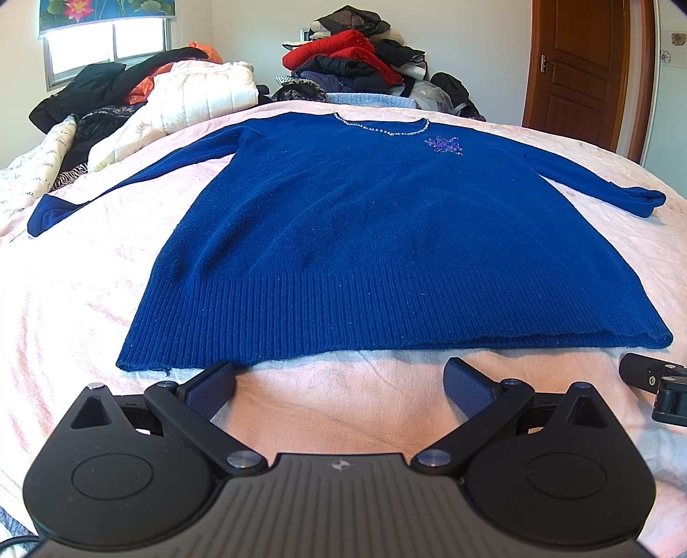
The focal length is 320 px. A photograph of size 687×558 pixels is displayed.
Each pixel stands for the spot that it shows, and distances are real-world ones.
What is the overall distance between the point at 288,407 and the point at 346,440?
0.030 metres

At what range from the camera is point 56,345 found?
14.0 centimetres

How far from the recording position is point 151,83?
0.688m

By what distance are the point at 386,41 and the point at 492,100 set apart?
0.843m

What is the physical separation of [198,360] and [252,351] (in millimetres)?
28

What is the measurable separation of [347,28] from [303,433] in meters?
2.198

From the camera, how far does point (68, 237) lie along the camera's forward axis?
233 mm

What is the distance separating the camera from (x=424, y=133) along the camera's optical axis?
49.9cm

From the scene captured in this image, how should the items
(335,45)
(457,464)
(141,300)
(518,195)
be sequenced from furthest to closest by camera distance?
(335,45)
(518,195)
(141,300)
(457,464)

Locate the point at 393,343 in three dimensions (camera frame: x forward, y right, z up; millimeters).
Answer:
(163, 25, -32)

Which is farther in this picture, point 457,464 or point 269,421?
point 269,421

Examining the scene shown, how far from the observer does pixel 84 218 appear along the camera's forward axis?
25.8 cm

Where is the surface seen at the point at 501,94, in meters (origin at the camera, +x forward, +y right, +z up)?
(1.885, 1.110, 1.316)

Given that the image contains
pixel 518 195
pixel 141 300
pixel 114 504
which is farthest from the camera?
pixel 518 195

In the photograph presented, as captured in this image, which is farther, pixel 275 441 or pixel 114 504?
pixel 275 441

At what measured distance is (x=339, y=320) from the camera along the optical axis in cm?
17.4

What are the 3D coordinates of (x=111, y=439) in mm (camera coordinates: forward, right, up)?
(56, -54, -37)

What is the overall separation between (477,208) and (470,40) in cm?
230.8

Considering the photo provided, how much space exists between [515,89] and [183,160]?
7.710 feet

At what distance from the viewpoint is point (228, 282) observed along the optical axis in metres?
0.192

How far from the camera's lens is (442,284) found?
7.57 inches

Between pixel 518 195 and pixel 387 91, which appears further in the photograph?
pixel 387 91

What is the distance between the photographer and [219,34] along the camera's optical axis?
2.177 meters
